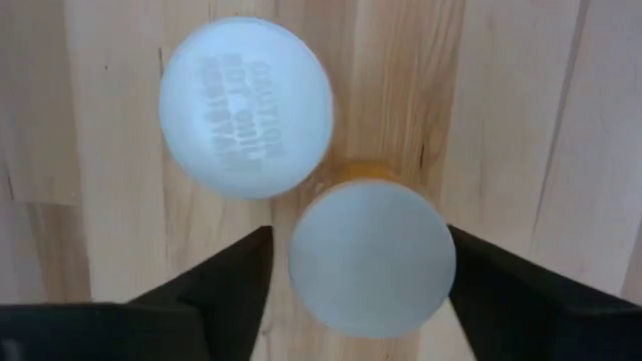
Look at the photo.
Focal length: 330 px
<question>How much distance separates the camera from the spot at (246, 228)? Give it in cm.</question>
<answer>Close to 15.8 cm.</answer>
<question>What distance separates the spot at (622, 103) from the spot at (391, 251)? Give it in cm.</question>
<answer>Around 12.5 cm.</answer>
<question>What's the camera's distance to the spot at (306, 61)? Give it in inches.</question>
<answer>Somewhere near 3.0 in.</answer>
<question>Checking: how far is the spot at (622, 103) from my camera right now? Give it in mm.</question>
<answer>I'd say 131 mm.</answer>
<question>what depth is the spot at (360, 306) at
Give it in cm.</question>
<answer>Estimated at 8.7 cm.</answer>
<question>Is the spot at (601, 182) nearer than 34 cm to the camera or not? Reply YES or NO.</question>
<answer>YES.</answer>
